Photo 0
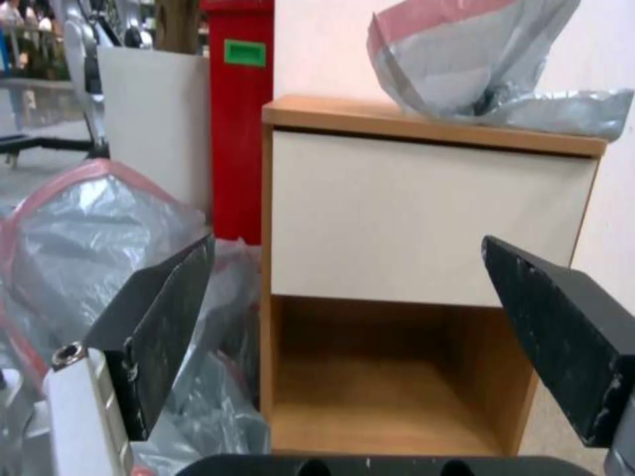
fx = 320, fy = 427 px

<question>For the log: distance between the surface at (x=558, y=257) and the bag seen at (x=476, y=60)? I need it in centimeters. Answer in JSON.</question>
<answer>{"result_cm": 21.0}</answer>
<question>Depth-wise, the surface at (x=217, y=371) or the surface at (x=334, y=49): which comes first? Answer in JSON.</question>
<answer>{"result": "surface at (x=217, y=371)"}</answer>
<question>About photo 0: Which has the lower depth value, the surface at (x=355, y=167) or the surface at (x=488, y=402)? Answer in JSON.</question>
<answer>{"result": "surface at (x=355, y=167)"}</answer>
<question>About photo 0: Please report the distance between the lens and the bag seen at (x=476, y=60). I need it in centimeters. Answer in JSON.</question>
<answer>{"result_cm": 32.5}</answer>
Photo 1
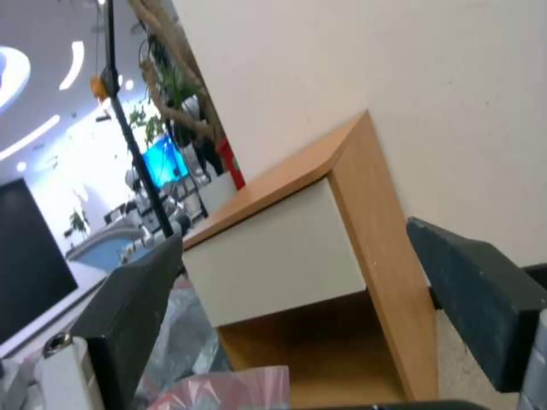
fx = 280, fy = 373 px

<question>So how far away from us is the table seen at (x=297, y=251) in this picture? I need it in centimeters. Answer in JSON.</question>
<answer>{"result_cm": 48.2}</answer>
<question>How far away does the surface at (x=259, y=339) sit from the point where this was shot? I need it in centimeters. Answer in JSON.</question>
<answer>{"result_cm": 75.6}</answer>
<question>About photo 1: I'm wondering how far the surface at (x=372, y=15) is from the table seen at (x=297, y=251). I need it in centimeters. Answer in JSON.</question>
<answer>{"result_cm": 45.2}</answer>
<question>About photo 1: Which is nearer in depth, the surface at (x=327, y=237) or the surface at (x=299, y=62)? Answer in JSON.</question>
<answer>{"result": "surface at (x=327, y=237)"}</answer>
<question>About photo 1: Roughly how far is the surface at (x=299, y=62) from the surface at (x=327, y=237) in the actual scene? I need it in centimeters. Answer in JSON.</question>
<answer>{"result_cm": 43.0}</answer>
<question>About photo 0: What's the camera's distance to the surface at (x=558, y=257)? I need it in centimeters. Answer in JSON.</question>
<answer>{"result_cm": 38.8}</answer>
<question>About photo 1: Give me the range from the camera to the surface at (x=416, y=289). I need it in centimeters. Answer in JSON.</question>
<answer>{"result_cm": 64.7}</answer>
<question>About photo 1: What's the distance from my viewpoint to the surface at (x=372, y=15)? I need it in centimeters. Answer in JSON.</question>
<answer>{"result_cm": 63.0}</answer>
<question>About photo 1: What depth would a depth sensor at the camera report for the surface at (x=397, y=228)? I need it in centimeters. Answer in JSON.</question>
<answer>{"result_cm": 64.3}</answer>
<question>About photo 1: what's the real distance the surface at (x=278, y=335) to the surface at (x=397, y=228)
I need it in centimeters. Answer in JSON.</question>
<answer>{"result_cm": 40.8}</answer>
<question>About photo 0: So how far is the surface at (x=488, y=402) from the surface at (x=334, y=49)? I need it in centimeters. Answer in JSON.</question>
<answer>{"result_cm": 57.0}</answer>
